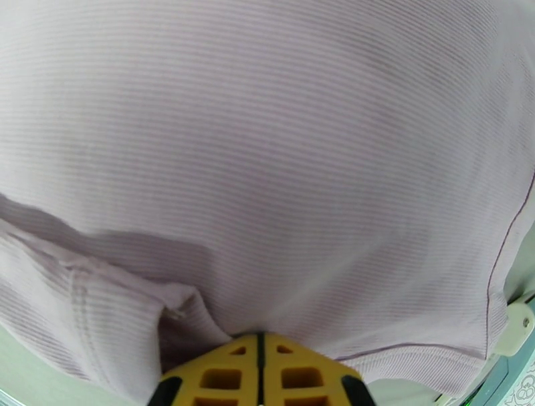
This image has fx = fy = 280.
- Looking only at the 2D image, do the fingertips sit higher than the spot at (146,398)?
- Yes.
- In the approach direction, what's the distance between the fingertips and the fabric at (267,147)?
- Roughly 0.007 m.
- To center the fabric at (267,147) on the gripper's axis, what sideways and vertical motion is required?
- Left: 0.002 m; up: 0.067 m.
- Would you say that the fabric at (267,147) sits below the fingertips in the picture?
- No.
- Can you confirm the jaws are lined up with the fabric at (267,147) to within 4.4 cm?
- No.
